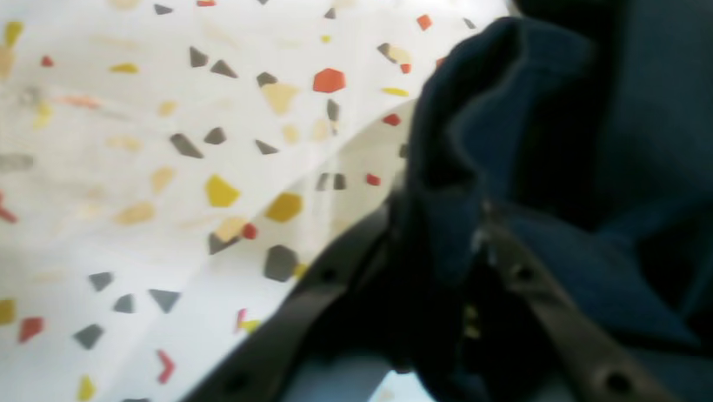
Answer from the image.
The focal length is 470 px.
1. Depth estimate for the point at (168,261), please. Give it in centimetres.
18.5 cm
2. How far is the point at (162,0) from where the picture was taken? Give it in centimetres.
20.6 cm
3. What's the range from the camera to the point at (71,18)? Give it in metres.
0.196 m
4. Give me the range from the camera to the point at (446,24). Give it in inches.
9.5 in
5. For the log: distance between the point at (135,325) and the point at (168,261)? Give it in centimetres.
2.5 cm
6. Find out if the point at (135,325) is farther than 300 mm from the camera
No
